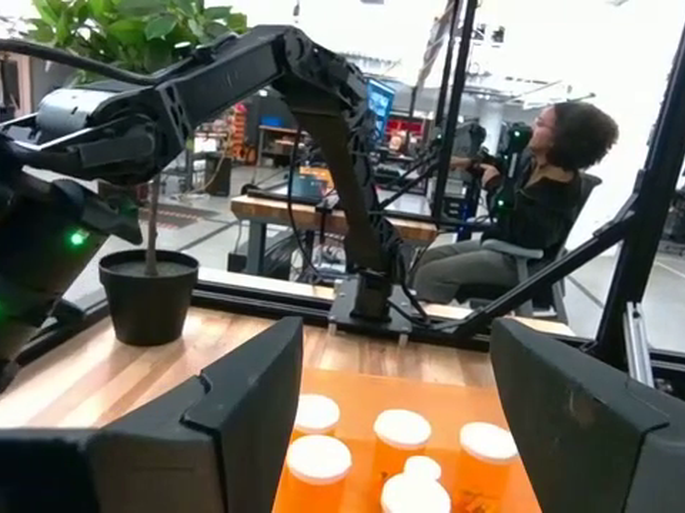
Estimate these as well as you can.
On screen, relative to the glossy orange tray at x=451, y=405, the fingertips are higher.
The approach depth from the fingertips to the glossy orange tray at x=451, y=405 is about 12 inches.
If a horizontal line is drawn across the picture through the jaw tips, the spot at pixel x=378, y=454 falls below it.
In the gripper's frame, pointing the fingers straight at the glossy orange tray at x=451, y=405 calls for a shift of 3 inches right and 10 inches down.
